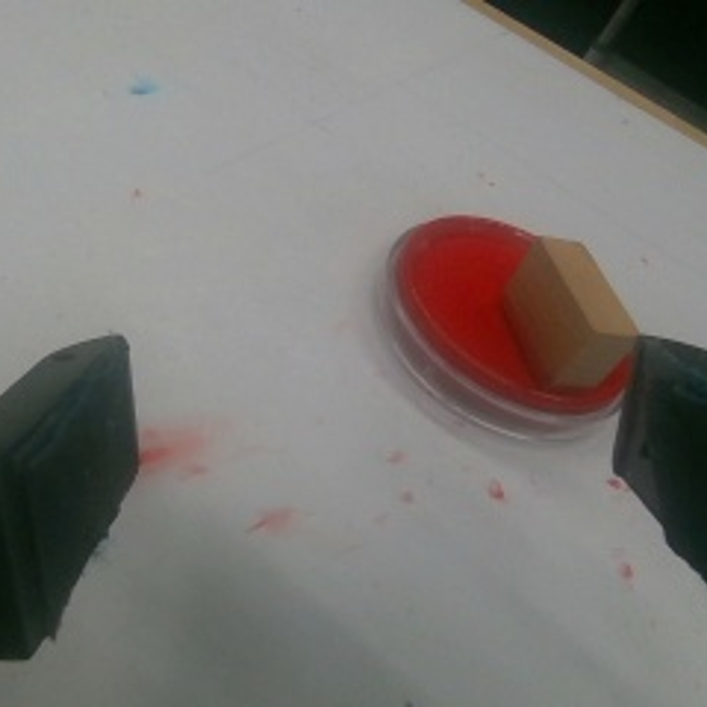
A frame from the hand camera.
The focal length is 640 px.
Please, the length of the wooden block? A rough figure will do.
It comes to about 39 mm.
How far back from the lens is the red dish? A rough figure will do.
I'd say 185 mm.
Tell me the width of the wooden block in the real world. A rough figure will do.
Somewhere near 24 mm.
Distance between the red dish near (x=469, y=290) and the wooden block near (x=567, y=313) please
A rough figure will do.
About 34 mm, straight-line.
